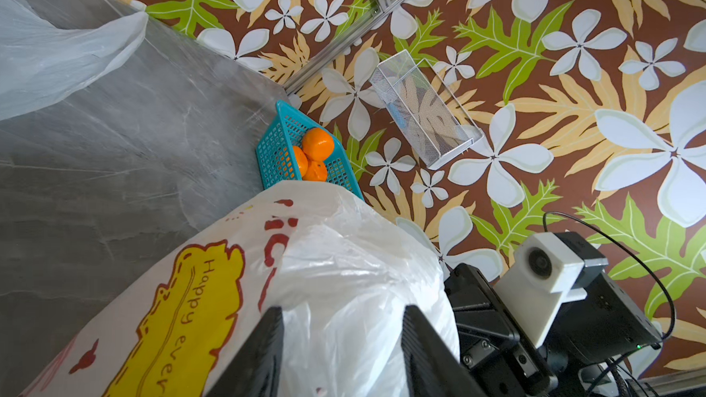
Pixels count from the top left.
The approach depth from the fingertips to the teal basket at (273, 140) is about 420 millimetres.
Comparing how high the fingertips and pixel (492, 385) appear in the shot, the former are higher.
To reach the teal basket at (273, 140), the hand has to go left.
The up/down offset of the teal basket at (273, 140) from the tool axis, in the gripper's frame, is 93 millimetres down.
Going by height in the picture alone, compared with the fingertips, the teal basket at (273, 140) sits higher.
